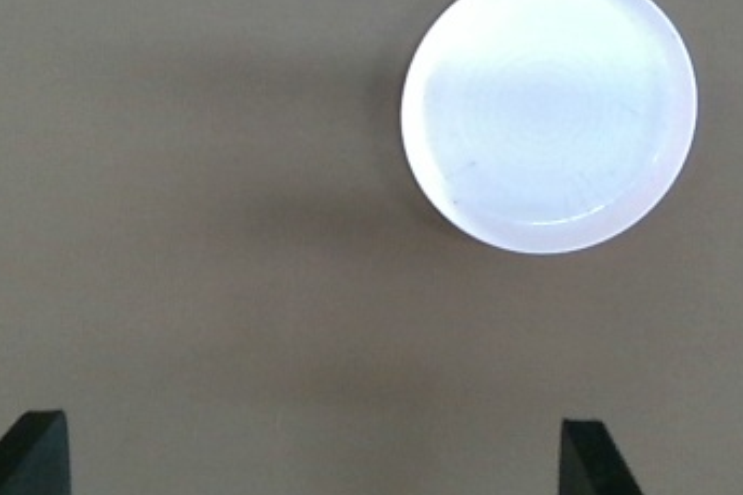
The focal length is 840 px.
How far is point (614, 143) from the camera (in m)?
0.54
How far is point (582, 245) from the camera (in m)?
0.55
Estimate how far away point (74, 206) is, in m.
0.56
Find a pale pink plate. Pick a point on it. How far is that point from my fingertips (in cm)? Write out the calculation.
Where the fingertips would meet: pixel (321, 437), depth ≈ 16.4 cm
Pale pink plate: pixel (549, 109), depth ≈ 53.5 cm
Ahead = object depth − fingertip depth = 53.5 − 16.4 = 37.1 cm
Right of the fingertips ≈ 12.1 cm
Down from the fingertips ≈ -7.5 cm
Straight-line distance = √(ahead² + right² + down²) = √(37.1² + 12.1² + (-7.5)²) = 39.7 cm
